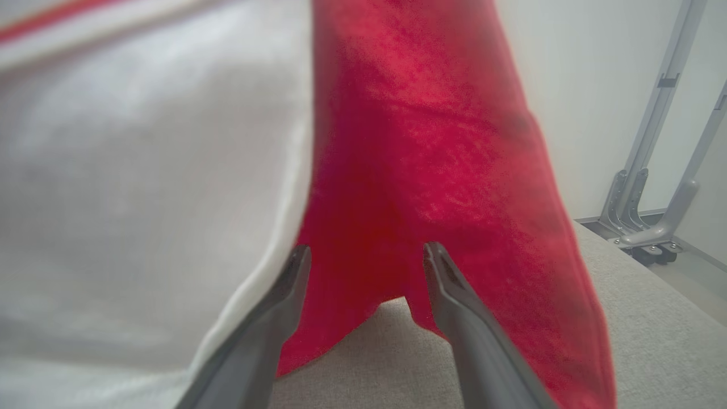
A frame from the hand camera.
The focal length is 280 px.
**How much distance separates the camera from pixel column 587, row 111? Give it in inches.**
27.3 inches.

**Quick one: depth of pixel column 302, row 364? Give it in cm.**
19.8 centimetres.

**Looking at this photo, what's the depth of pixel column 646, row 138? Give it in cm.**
73.0 centimetres.

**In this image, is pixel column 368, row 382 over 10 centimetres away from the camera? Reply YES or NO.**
YES.

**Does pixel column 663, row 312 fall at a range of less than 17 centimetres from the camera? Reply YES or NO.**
NO.

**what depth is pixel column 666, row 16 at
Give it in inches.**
23.4 inches.

